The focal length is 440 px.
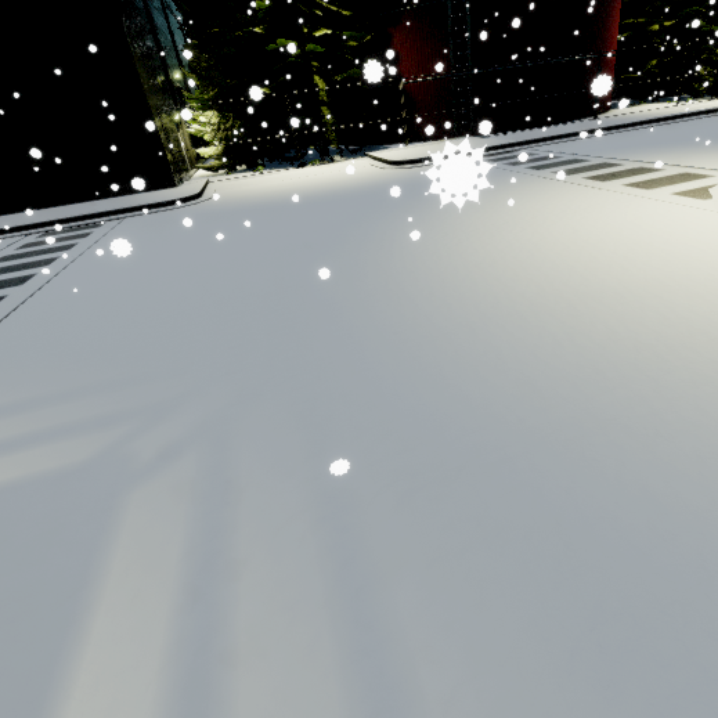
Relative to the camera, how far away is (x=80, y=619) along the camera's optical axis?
2.77 metres

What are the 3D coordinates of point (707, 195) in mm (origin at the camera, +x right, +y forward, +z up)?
(6880, 8093, 3222)

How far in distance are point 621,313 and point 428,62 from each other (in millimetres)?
22090

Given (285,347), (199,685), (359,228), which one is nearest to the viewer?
(199,685)

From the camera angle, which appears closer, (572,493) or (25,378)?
(572,493)

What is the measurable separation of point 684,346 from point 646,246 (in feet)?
9.96

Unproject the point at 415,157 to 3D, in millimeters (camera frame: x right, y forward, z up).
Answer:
(2286, 17066, 8049)

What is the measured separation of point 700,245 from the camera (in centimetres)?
601

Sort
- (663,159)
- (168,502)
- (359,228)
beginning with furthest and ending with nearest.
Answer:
1. (663,159)
2. (359,228)
3. (168,502)

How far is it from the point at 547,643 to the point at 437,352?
113 inches

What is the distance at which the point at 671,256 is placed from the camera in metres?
5.83

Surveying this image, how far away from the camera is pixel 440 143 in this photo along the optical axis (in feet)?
66.8

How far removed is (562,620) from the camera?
2.25m

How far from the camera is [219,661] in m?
2.40

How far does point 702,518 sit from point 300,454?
2.73 m

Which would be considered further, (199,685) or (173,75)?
(173,75)

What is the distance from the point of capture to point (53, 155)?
57.7 ft

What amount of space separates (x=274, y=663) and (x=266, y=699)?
15 centimetres

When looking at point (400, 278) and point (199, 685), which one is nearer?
point (199, 685)

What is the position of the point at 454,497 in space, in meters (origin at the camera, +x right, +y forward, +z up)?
(0.65, 3.00, -0.93)

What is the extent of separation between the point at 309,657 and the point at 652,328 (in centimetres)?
426

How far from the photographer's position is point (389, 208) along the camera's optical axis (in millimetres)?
10977

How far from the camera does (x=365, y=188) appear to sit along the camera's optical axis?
13.9 meters
